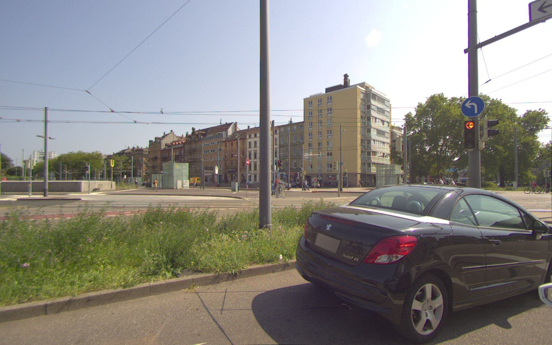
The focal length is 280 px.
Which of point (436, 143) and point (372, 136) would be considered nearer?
point (436, 143)

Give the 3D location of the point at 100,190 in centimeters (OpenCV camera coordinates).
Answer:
(-2219, 186, 3541)

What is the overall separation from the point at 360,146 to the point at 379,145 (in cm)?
802

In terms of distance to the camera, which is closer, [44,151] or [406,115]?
[44,151]

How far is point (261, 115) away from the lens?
655 cm

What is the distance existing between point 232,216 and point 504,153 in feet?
238

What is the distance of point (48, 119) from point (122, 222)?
2410 centimetres

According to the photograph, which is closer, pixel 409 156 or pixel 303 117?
pixel 409 156

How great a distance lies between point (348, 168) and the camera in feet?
219

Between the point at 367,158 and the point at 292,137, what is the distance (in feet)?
70.3

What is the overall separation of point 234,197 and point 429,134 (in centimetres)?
5302

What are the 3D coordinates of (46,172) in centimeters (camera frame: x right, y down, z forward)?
(-1917, -13, 2340)

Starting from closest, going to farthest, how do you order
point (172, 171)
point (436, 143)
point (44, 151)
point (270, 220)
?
1. point (270, 220)
2. point (44, 151)
3. point (172, 171)
4. point (436, 143)

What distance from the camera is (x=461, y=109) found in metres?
8.62

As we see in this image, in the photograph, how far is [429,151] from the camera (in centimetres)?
6902

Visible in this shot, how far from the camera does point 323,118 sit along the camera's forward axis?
71.8m

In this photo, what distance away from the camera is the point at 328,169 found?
232ft

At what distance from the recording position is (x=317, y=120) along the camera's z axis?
72.9 m

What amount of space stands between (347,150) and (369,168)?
706cm

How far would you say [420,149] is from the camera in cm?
6350

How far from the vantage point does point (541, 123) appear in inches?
2486

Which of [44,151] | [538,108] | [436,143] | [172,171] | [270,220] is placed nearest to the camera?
[270,220]

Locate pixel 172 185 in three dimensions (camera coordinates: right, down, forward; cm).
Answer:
(-1728, 177, 4624)
